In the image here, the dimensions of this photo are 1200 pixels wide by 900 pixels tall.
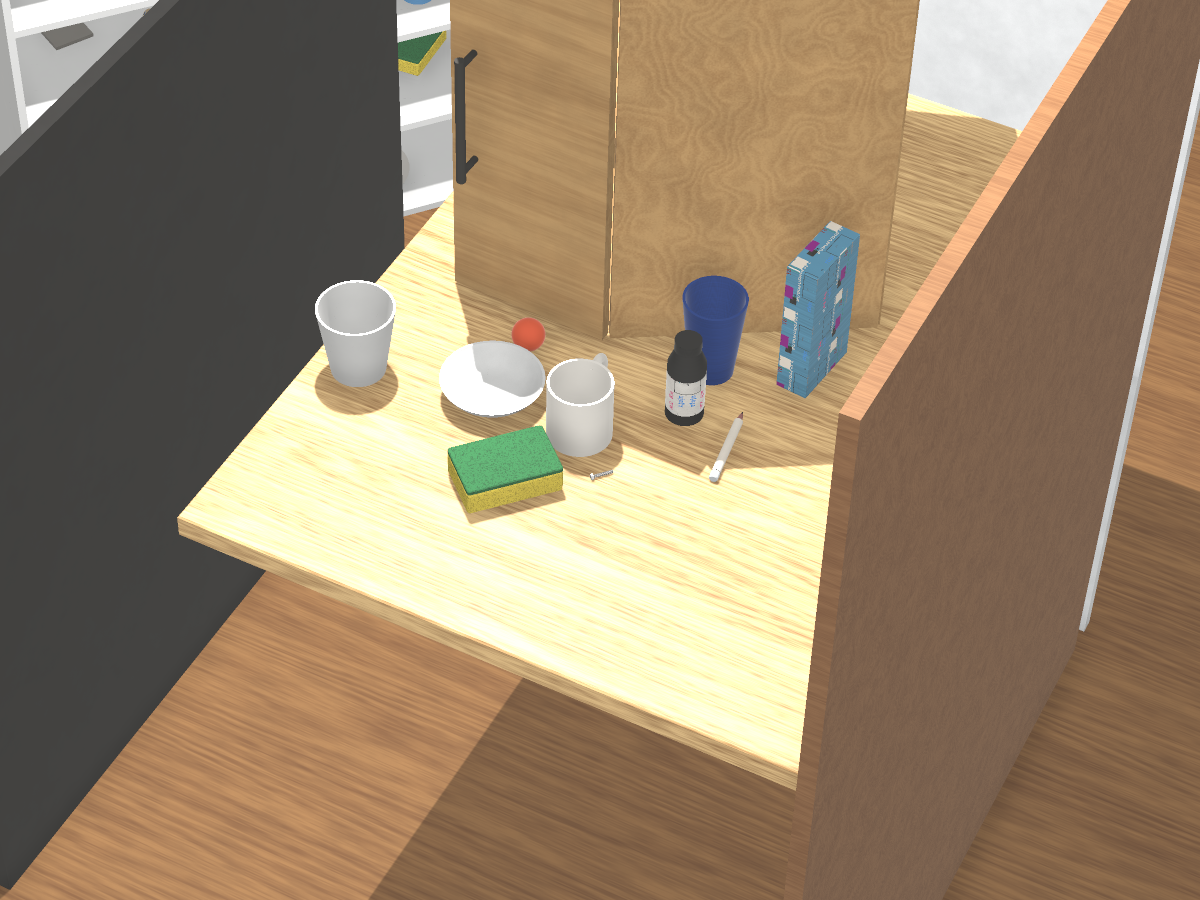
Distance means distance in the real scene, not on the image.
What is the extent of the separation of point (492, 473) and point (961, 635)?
580 millimetres

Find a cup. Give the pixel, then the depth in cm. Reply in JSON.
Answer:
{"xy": [716, 322], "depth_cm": 318.7}

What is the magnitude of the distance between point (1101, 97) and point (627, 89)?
0.483 metres

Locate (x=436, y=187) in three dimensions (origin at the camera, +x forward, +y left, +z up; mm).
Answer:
(4798, 264, 424)

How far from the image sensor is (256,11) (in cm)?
360.8

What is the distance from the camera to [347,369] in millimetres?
3232

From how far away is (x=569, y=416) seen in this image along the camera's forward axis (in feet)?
10.328

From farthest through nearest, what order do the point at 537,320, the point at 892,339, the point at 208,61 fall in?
the point at 208,61 > the point at 537,320 > the point at 892,339

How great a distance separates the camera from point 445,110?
15.285ft

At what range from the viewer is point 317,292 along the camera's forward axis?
4.058 meters

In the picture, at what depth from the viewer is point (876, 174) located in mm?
3175

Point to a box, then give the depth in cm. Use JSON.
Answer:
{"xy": [817, 309], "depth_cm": 317.0}

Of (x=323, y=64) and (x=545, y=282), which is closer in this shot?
(x=545, y=282)

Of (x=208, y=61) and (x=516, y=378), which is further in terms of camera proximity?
(x=208, y=61)

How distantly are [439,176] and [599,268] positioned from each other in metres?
1.620

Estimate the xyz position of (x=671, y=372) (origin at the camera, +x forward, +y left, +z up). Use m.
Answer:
(3.178, -0.077, 0.083)

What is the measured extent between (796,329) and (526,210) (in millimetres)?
322

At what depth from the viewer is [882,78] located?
308.1cm

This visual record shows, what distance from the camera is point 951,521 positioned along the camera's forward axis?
9.951ft
